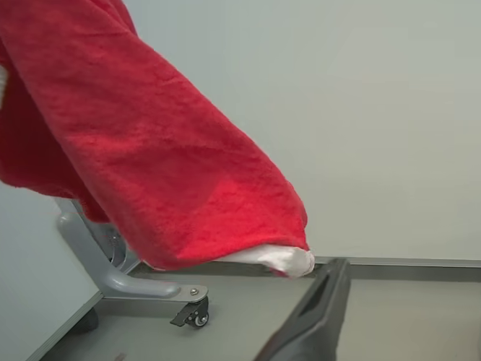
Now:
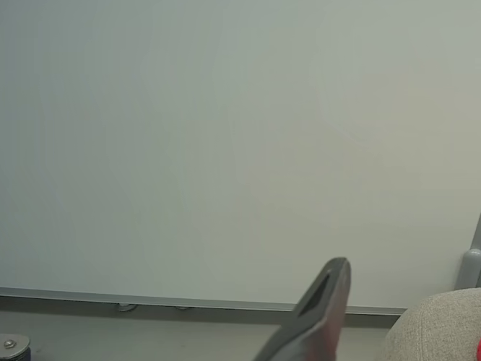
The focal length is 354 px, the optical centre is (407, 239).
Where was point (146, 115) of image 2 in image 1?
[288, 99]
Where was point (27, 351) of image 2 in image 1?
[205, 298]
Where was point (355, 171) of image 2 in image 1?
[458, 129]
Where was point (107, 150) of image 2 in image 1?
[259, 132]
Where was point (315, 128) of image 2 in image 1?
[423, 94]
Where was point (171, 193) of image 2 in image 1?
[307, 164]
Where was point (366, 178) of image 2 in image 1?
[468, 135]
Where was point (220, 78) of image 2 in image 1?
[344, 60]
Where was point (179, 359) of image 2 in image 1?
hidden
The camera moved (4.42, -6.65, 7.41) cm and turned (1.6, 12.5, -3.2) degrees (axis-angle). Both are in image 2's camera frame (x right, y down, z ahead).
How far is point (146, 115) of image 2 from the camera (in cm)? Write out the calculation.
In image 1: (288, 99)
Lens distortion: too large to triangulate
Estimated depth ≈ 47.7 cm
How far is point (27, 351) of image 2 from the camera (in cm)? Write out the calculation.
In image 1: (205, 298)
Lens distortion: too large to triangulate
Estimated depth ≈ 52.1 cm
